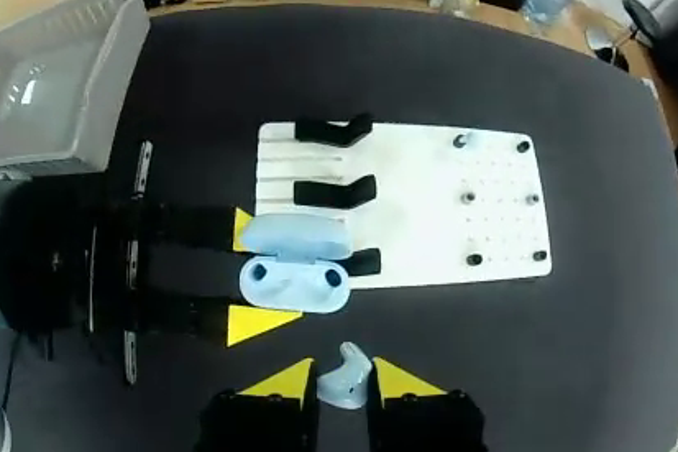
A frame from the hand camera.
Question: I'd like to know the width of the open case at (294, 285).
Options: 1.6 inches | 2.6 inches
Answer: 1.6 inches

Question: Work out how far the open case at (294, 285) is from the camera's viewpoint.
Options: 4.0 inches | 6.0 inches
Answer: 6.0 inches

